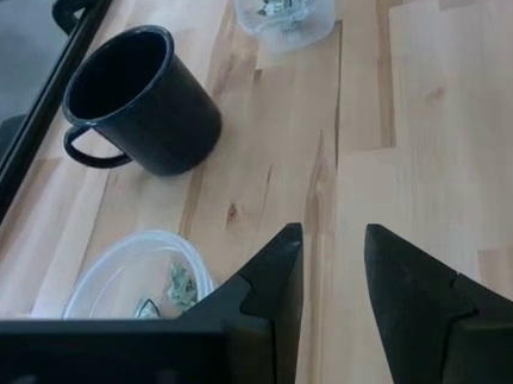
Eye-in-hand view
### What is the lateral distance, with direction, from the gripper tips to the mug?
Approximately 12.2 cm to the left.

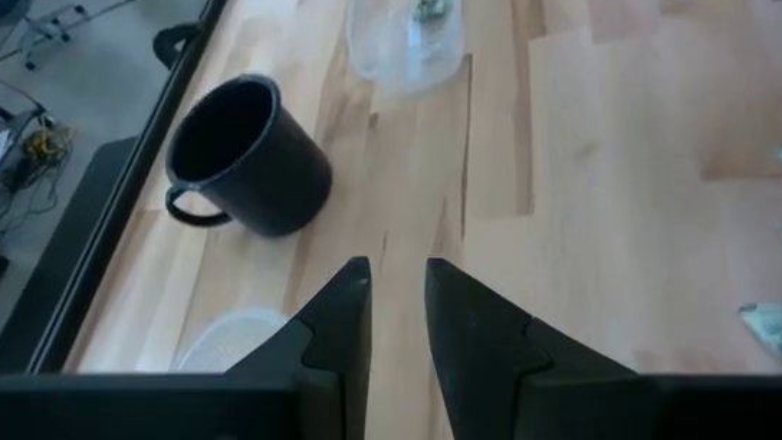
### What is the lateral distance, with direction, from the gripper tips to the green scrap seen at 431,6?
Approximately 5.8 cm to the right.

